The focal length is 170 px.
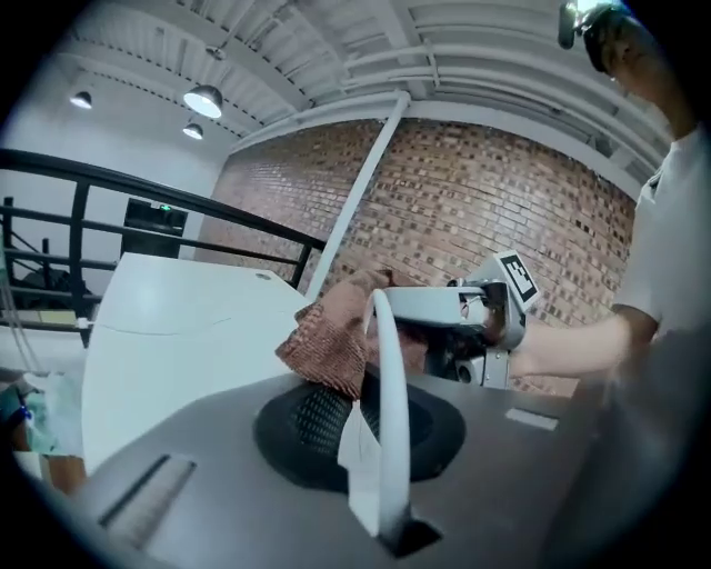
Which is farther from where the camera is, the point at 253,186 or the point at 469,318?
the point at 253,186

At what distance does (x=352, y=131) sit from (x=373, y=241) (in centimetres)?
129.9

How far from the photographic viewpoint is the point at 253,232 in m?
2.12

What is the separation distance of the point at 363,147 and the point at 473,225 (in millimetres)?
1205

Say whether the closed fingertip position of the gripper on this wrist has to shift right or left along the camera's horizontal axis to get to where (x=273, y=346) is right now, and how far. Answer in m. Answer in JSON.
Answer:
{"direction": "left", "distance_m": 0.177}

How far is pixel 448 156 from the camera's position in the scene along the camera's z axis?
0.98 meters

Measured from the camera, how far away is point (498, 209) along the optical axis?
82.6 cm

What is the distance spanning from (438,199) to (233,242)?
3002 mm

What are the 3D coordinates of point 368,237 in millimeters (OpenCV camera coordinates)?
(103, -335, 1255)

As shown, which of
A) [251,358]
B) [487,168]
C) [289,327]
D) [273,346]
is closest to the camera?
[251,358]

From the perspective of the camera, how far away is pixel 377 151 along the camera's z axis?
3.562 feet

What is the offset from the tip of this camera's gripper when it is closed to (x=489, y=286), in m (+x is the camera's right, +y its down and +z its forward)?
(0.120, -0.048, 0.025)

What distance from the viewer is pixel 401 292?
14.6 centimetres

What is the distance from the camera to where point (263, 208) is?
2.06 m

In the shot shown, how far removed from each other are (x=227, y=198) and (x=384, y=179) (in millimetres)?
3738

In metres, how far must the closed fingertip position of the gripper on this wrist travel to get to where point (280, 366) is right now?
0.24

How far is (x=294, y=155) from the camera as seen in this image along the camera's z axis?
185.6cm

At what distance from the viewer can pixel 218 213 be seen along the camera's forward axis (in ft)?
2.27

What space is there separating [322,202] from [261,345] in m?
1.51

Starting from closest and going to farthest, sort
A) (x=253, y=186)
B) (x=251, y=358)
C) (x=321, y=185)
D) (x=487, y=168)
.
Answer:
1. (x=251, y=358)
2. (x=487, y=168)
3. (x=321, y=185)
4. (x=253, y=186)

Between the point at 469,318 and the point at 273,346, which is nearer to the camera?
the point at 469,318

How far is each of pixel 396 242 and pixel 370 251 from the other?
0.20 meters

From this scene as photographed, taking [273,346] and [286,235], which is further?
[286,235]

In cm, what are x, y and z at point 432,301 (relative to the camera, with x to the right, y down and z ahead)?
(6.9, 1.8, 14.0)

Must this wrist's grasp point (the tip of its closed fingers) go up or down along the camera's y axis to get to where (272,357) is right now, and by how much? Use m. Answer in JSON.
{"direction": "down", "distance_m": 0.094}

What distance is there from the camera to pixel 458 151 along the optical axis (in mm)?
939

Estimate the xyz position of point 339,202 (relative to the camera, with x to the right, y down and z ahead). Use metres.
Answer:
(-0.137, -0.702, 1.420)
